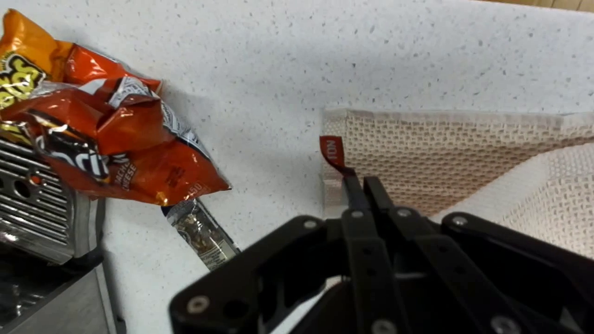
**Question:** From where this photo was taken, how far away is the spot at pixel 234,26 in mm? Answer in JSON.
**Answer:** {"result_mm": 249}

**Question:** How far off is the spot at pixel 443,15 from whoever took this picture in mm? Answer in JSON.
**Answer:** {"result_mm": 210}

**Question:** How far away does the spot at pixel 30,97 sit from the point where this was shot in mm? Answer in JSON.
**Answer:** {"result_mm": 221}

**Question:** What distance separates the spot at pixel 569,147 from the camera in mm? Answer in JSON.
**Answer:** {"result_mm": 218}

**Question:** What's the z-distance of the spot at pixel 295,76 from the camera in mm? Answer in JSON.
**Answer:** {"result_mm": 251}

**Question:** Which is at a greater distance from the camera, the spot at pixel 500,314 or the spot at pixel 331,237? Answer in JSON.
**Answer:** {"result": "spot at pixel 331,237"}

